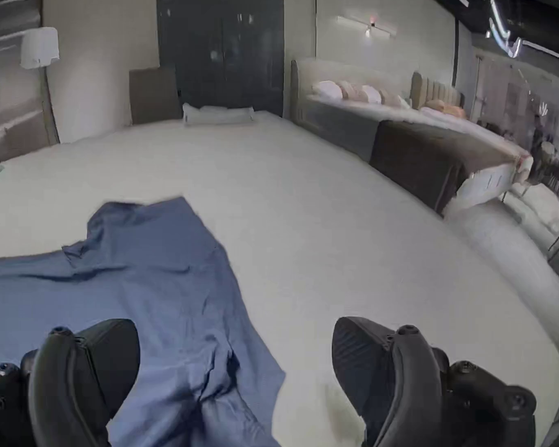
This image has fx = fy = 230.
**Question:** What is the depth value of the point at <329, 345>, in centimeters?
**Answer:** Around 20.7 centimeters.

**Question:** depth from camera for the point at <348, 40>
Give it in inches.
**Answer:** Around 96.0 inches.

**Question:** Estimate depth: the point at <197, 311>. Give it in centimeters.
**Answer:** Around 21.6 centimeters.

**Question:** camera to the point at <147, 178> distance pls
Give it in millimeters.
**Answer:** Around 457 millimeters.

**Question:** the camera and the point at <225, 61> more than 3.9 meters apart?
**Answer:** No.

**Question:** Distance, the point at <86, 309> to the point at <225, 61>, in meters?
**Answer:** Around 2.777 meters.

